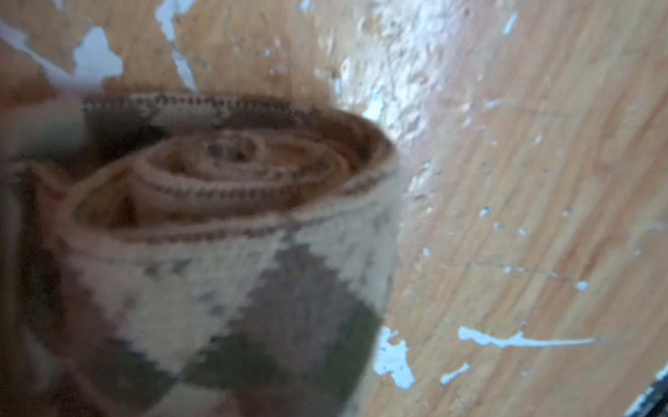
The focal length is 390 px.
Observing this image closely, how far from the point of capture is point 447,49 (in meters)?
0.085

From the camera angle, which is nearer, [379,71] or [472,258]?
[379,71]

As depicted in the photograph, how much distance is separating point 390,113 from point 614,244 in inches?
3.19

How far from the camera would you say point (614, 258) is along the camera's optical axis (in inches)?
5.05

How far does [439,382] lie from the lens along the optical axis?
137mm

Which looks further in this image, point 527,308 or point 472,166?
point 527,308

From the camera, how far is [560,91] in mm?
97

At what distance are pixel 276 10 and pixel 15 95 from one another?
5.2 cm

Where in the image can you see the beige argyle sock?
(231, 246)

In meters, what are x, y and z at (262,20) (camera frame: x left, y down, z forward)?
(0.014, -0.033, 0.073)

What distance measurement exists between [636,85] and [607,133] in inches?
0.43

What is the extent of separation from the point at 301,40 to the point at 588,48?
0.207 ft

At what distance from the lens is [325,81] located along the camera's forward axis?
0.081m

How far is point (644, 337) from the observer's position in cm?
15.1

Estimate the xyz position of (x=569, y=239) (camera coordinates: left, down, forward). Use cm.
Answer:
(-6.3, 0.8, 12.0)

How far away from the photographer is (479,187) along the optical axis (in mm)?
104

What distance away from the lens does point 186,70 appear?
0.238 ft

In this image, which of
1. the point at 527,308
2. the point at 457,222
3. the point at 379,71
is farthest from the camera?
the point at 527,308
